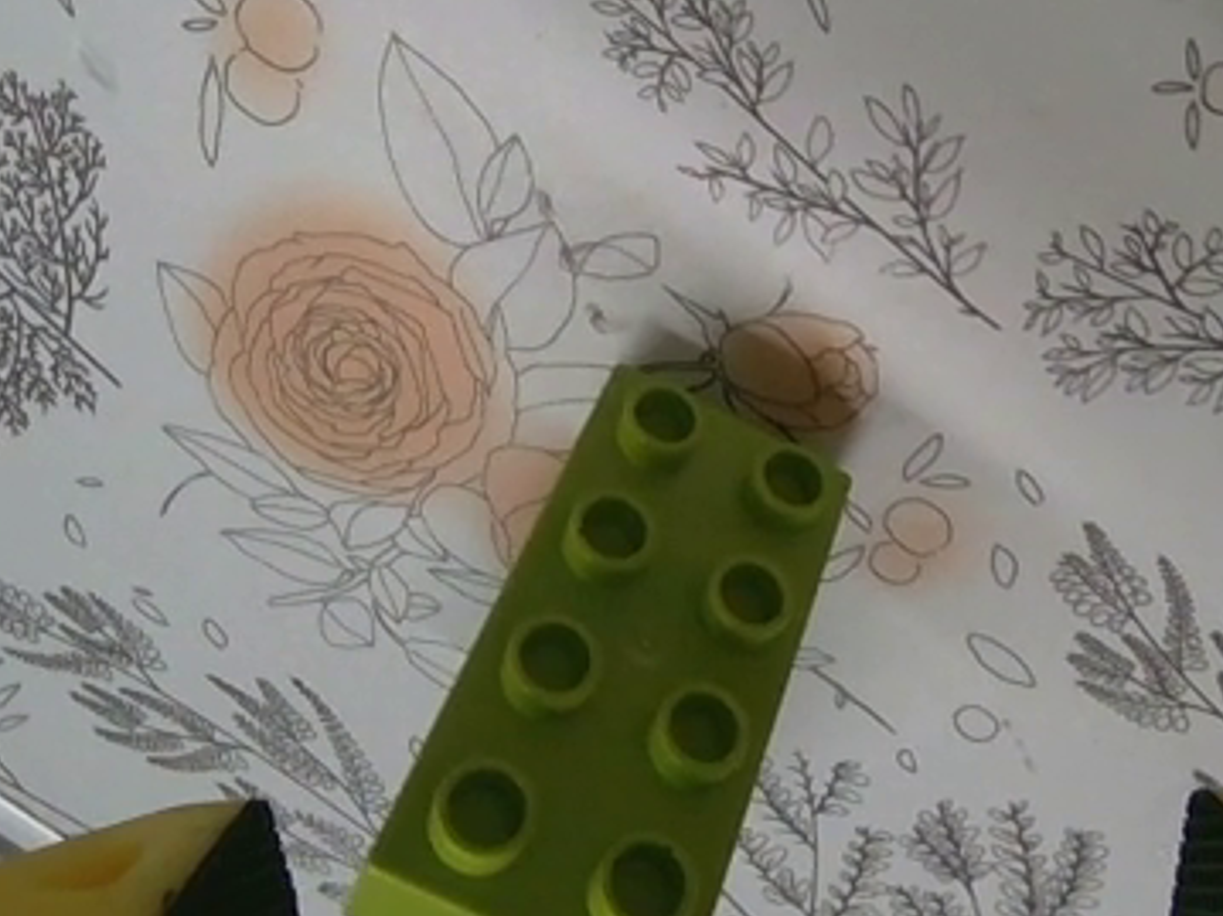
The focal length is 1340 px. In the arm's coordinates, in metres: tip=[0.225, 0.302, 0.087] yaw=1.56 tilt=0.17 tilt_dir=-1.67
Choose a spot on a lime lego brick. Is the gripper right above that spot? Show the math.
Lime lego brick: pixel (553, 846)
Spot straight below the gripper: (819, 443)
Offset right in the picture: about -0.020 m
Offset up in the picture: about -0.020 m
Picture right, in the arm's axes = (cos(yaw), sin(yaw)) = (cos(1.56), sin(1.56)) = (0.011, 1.000)
Picture up, in the arm's axes = (-sin(yaw), cos(yaw)) = (-1.000, 0.011)
Move = offset right * picture right + offset up * picture up = -0.020 * (0.011, 1.000) + (-0.020) * (-1.000, 0.011) = (0.020, -0.020) m
Target = tip + move = (0.225, 0.302) + (0.020, -0.020) = (0.245, 0.282) m
Distance to move = sqrt(0.020^2 + (-0.020)^2) = 0.028 m
Lined up (within 0.02 m)? 0.028 >= 0.02, so no
